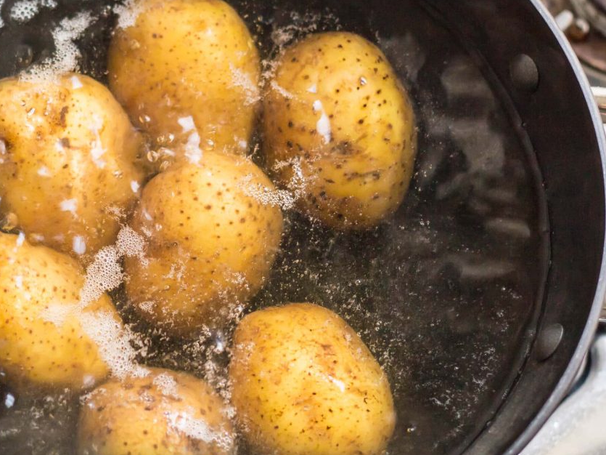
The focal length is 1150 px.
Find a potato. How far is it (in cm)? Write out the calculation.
Location: (339, 129)
Edge pixels: (318, 33), (361, 225)
Size in the image = √((361 − 318)² + (225 − 33)²) = 197 px
Real size ≈ 7.2 cm
Distance = focal length × real size ÷ size in the image = 1150 × 7.2 ÷ 197 = 42.0 cm
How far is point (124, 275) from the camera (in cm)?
41.5
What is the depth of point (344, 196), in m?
0.42
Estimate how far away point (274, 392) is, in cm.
39.3
